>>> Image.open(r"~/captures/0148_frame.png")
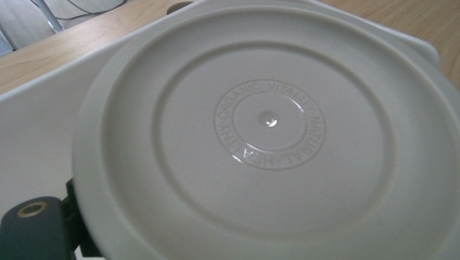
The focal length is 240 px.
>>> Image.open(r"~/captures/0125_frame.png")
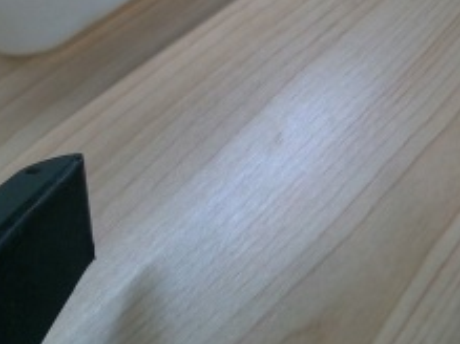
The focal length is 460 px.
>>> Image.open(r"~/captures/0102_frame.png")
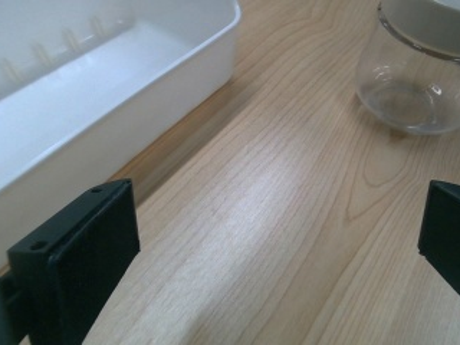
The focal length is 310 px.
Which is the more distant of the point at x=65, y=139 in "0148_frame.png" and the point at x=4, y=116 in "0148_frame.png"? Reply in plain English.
The point at x=65, y=139 in "0148_frame.png" is the farther one.
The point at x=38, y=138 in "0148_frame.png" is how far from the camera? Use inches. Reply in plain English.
4.8 inches, roughly.
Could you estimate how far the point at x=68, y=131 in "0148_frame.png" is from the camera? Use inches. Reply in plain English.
About 5.1 inches from the camera.
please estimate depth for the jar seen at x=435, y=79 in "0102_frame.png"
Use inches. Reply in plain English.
Somewhere near 6.2 inches.
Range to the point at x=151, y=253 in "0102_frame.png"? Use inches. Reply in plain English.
6.4 inches.
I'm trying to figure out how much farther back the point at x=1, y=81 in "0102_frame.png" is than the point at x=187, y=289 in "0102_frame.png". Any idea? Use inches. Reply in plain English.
3.0 inches behind.
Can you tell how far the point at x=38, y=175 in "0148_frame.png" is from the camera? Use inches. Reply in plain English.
Its depth is about 5.1 inches.
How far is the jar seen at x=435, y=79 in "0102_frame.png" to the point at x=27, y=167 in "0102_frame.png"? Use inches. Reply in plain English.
It comes to 7.7 inches.
